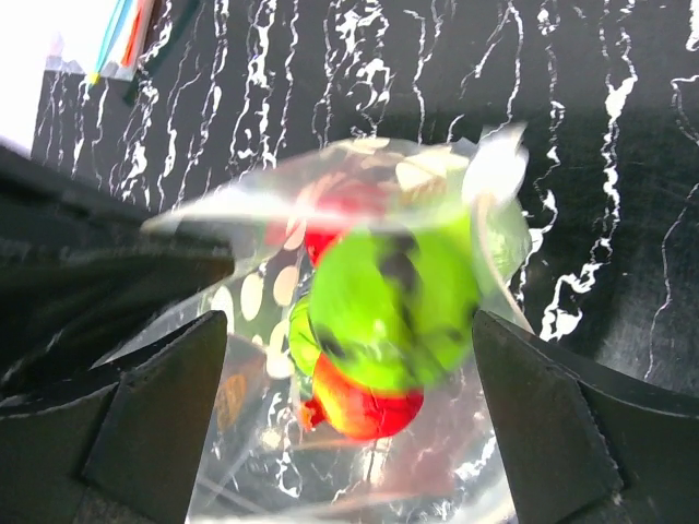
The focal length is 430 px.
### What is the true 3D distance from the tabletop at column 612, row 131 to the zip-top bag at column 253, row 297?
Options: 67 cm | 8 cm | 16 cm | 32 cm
32 cm

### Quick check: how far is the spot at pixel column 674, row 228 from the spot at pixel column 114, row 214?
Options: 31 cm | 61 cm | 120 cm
31 cm

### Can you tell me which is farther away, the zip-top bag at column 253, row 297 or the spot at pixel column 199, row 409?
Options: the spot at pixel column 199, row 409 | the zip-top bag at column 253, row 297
the zip-top bag at column 253, row 297

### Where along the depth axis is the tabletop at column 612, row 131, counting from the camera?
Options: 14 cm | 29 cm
29 cm

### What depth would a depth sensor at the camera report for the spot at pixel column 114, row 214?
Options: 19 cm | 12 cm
12 cm

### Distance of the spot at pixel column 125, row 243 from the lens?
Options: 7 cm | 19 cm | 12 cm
12 cm

